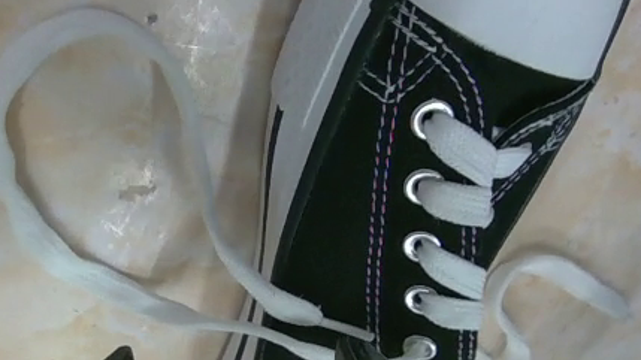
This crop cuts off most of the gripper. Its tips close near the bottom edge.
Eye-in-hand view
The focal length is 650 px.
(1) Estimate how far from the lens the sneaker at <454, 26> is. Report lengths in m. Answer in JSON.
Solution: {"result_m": 0.136}
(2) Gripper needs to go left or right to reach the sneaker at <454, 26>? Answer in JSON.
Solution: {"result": "right"}
